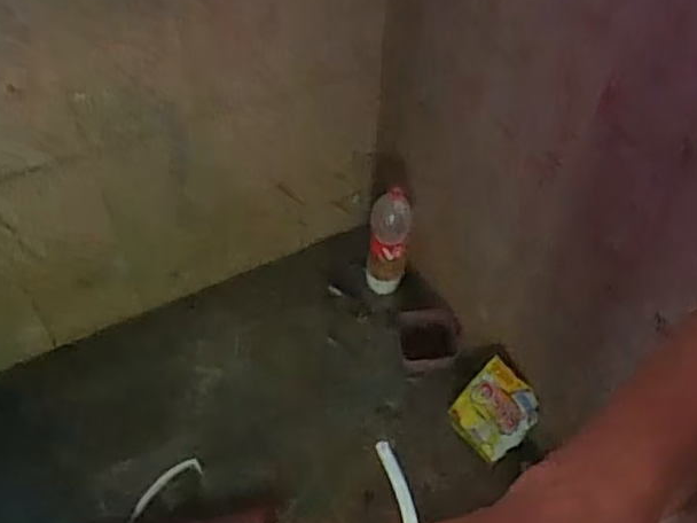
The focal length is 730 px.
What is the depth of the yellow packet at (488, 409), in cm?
147.9
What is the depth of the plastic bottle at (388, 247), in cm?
158.2
